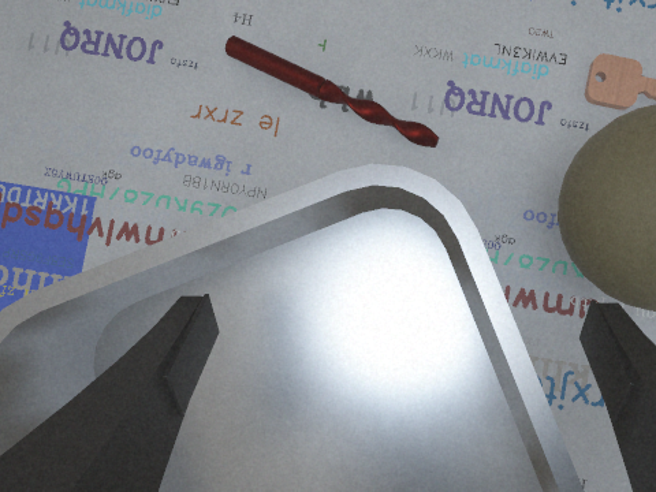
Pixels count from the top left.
Query: How far must the arm move sideways so the gripper is aligned with the key @ x=630, y=84?
Result: 85 millimeters to the right, roughly.
Query: What's the remaining forward stroke to the key @ x=630, y=84?
Result: About 80 millimeters along the axis.
Query: Fingertips: closer than 200 millimeters to the drill bit @ x=325, y=89? Yes or no?
Result: Yes.
Query: What's the remaining forward stroke to the point at x=625, y=22?
Result: About 99 millimeters.
Query: Is the point at x=353, y=231 less than 22 millimeters away from the gripper tips or not? Yes or no?
Result: No.
Query: How far do I shift left or right to line up with the point at x=625, y=22?
Result: It comes to 85 millimeters to the right.
